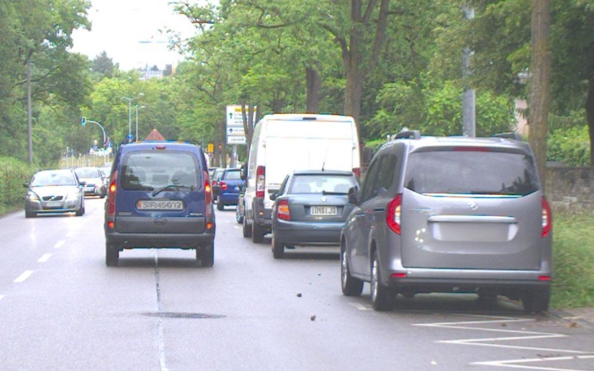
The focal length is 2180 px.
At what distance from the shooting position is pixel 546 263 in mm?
22113

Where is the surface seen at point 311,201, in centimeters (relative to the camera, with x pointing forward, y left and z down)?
(3514, -22, 26)

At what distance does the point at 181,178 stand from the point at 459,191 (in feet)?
31.5

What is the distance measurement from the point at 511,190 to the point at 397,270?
1.53 m

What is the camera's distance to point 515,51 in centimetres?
4566

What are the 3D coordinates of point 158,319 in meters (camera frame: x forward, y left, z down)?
(20.73, 1.32, 1.26)

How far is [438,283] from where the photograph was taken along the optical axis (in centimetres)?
2208

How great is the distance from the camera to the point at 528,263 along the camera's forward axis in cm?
2207

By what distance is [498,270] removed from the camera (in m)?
21.9

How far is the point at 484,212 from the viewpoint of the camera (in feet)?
72.1

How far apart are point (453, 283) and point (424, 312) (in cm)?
53

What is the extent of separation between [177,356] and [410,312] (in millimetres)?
5658

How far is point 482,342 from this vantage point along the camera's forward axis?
18.7 m

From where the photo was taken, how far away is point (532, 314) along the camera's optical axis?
22.5 m

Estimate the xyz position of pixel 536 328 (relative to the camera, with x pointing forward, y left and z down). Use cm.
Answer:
(2052, -223, 132)

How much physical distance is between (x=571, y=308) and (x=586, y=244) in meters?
1.47

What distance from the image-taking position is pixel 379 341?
1860 cm
